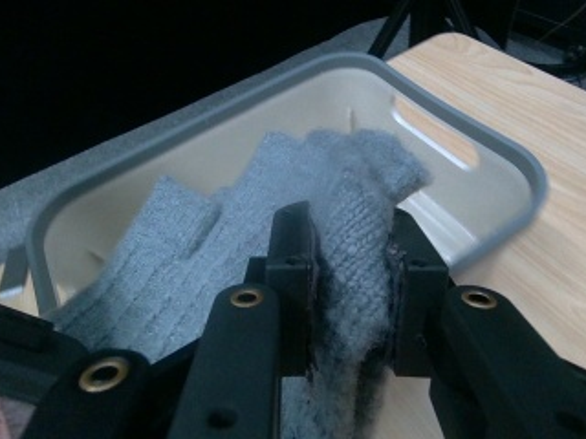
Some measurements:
<question>In three-dimensional space, how far apart are the spot at pixel x=564, y=28 and the tray near x=497, y=145?</question>
<answer>130.1 centimeters</answer>
<question>Along the viewing direction, how far away is the tray near x=497, y=145?</question>
<answer>22.9 centimeters</answer>
<question>checking depth order, the spot at pixel x=13, y=196 or the spot at pixel x=341, y=357 nearer the camera?</question>
<answer>the spot at pixel x=341, y=357</answer>
<question>Nearer to camera: the spot at pixel x=350, y=331, or the spot at pixel x=385, y=79?</question>
<answer>the spot at pixel x=350, y=331</answer>
